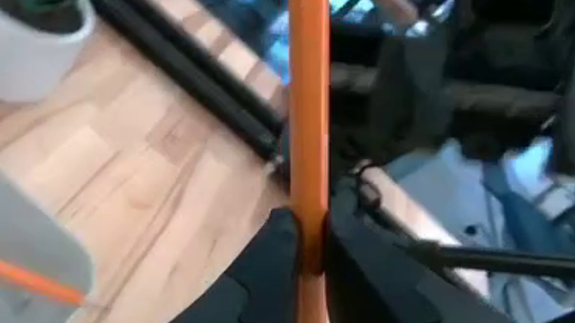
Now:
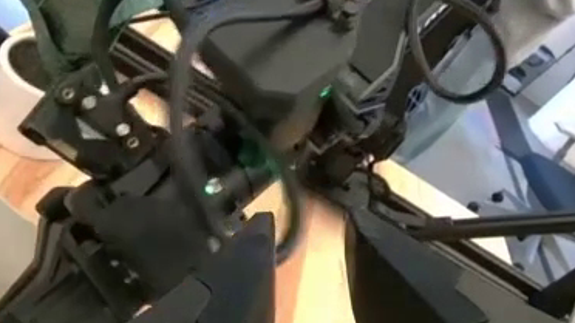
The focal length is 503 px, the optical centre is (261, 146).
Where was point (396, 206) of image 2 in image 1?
[381, 221]
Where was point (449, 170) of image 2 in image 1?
[433, 196]
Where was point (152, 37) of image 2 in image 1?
out of view
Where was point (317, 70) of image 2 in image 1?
moved
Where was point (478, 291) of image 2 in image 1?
on the gripper
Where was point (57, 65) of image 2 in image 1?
out of view
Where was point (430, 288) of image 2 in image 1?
on the gripper
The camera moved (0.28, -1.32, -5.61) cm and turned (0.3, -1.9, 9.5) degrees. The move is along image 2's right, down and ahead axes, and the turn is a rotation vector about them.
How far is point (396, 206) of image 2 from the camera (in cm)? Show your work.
Same point in image 1: (381, 221)
Lens distortion: small
Without the rotation = (381, 221) rotated by (-0.3, 1.9, -9.5) degrees = (410, 202)
Disparity in x = 410 − 396 = 14 px
Pixels from centre = 410 − 261 = 149 px
Depth = (focal length × move right − pixels from centre × move ahead) / disparity = (503 × 0.28 − 149 × (-5.61)) / 14 = (140.84 − (-835.89)) / 14 = 976.73 / 14 = 69.8 cm
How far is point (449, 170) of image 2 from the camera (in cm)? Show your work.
Same point in image 1: (433, 196)
Lens distortion: small
Without the rotation = (433, 196) rotated by (-0.3, 1.9, -9.5) degrees = (458, 168)
Disparity in x = 458 − 449 = 9 px, too small to triangulate
Depth ≈ 307.6 cm
